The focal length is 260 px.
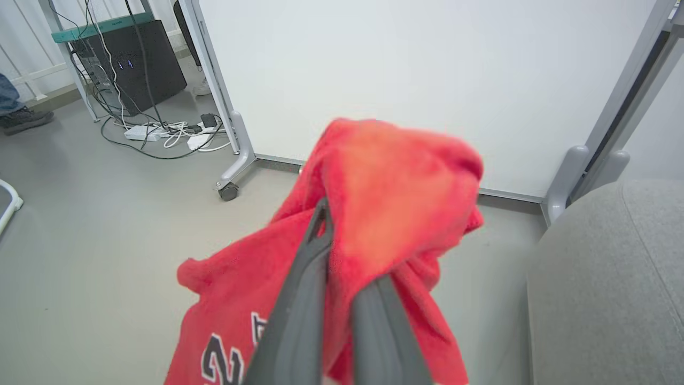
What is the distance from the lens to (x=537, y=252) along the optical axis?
443mm

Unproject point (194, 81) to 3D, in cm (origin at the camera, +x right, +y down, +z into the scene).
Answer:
(-113.4, -86.2, 201.1)

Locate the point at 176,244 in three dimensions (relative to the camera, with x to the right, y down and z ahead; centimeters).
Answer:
(-47.9, 15.3, 75.6)

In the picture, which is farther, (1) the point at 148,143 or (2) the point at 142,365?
(1) the point at 148,143

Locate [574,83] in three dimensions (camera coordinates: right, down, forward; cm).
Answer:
(46.2, -21.5, 49.2)

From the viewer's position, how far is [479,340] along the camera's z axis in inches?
19.73

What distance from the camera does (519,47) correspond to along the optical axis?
0.491m

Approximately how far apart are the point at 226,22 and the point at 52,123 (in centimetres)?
192.7

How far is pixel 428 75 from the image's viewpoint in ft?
1.917

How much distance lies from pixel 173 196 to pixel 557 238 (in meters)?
1.077

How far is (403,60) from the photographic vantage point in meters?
0.583

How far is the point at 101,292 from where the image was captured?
0.648 m

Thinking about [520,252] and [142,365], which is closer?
[142,365]

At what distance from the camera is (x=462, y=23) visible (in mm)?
501

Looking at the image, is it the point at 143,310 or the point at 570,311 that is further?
the point at 143,310

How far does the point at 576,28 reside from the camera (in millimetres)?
439

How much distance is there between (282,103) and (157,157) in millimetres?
763

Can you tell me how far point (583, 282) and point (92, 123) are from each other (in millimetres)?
2316

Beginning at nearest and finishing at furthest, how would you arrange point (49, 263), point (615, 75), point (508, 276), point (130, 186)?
point (615, 75) < point (508, 276) < point (49, 263) < point (130, 186)

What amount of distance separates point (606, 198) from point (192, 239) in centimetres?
91.4

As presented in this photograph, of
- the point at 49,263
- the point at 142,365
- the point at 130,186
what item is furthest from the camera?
the point at 130,186

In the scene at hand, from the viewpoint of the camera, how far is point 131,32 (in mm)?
1524

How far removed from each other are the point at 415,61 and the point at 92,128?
6.249 feet
